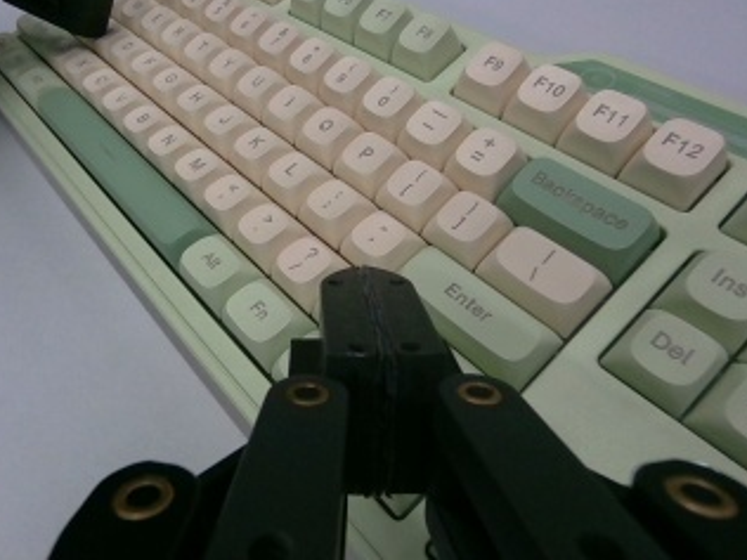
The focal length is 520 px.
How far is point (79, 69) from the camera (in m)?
0.22
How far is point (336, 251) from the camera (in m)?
0.15
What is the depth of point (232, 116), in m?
0.18
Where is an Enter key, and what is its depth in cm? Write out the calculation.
Pixel: (476, 310)
Edge pixels: (403, 268), (541, 367)
Size in the image = √((541 - 403)² + (367 - 268)²) = 170 px
True size ≈ 4.0 cm
Depth = focal length · true size / size in the image = 520 · 4.0 / 170 = 12.2 cm
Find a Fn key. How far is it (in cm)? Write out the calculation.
Pixel: (265, 310)
Edge pixels: (241, 343), (285, 299)
Size in the image = √((285 - 241)² + (343 - 299)²) = 62 px
True size ≈ 1.6 cm
Depth = focal length · true size / size in the image = 520 · 1.6 / 62 = 13.4 cm
